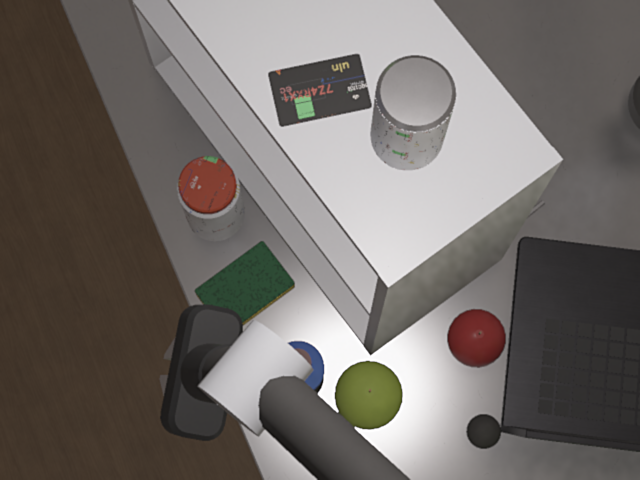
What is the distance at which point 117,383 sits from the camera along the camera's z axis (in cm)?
255.6

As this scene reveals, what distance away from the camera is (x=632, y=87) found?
1.671 meters

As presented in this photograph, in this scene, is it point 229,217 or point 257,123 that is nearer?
point 257,123

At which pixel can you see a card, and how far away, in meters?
(319, 90), 1.245 meters

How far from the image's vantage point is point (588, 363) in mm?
1599

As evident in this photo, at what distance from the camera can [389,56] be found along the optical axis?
4.113 ft

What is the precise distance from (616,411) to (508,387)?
12.7 centimetres

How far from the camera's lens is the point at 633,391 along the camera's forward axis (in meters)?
1.592

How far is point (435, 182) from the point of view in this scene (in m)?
1.227

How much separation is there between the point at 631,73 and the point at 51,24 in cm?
138.9

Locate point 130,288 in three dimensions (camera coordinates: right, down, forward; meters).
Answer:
(-0.357, 0.091, 2.597)

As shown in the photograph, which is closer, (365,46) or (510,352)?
(365,46)

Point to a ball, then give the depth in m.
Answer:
(483, 431), 1.554 m

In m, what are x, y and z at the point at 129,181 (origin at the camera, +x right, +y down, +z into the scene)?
(-0.366, -0.112, 2.645)

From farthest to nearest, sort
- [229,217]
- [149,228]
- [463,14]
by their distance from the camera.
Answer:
[149,228] > [463,14] > [229,217]

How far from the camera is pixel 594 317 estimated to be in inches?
63.47

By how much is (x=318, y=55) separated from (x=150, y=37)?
1.302 ft

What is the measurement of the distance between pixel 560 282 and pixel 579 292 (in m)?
0.025

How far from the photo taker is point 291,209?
143.0 centimetres
